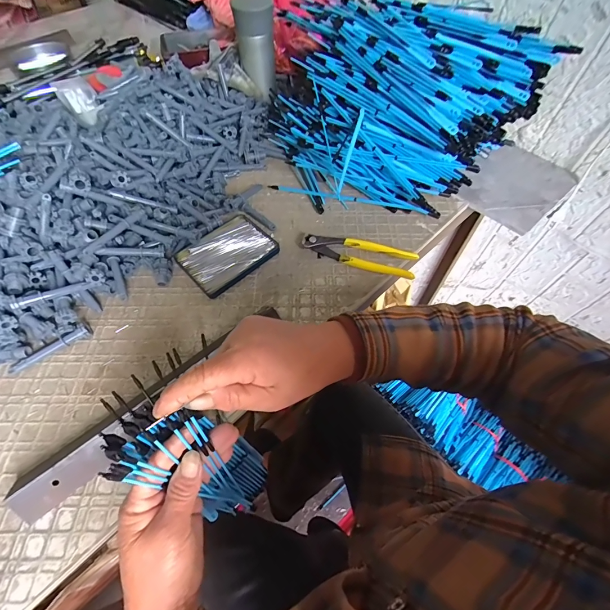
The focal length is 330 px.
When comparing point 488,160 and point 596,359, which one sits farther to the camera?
point 488,160

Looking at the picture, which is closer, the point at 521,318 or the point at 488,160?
the point at 521,318

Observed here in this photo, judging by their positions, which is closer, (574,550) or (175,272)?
(574,550)

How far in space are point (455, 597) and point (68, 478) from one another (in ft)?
1.143

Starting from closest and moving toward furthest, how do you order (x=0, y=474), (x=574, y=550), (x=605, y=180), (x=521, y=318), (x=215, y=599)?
(x=574, y=550), (x=521, y=318), (x=0, y=474), (x=215, y=599), (x=605, y=180)

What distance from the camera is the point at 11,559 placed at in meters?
0.302

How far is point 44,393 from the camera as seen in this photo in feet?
1.255

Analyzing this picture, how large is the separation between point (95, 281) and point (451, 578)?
466 millimetres

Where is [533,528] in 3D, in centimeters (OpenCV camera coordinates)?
(13.7, 13.4, 19.8)

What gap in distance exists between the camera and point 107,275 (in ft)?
1.457

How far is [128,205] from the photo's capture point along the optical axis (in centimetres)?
48.4

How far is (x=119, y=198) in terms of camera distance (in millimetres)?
477

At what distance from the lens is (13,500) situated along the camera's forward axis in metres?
0.307

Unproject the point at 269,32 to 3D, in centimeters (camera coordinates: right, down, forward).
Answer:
(-6.3, -49.0, 59.3)

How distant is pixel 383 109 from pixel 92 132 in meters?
0.451

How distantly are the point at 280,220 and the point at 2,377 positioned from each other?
1.353 ft

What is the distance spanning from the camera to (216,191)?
536 mm

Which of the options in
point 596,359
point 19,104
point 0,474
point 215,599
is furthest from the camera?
point 19,104

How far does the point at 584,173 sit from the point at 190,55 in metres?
0.762

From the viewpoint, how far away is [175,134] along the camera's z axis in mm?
548

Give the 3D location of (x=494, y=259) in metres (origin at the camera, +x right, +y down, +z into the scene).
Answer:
(0.451, -0.109, 0.781)

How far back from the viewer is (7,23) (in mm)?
961

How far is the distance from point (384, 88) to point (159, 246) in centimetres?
39.1
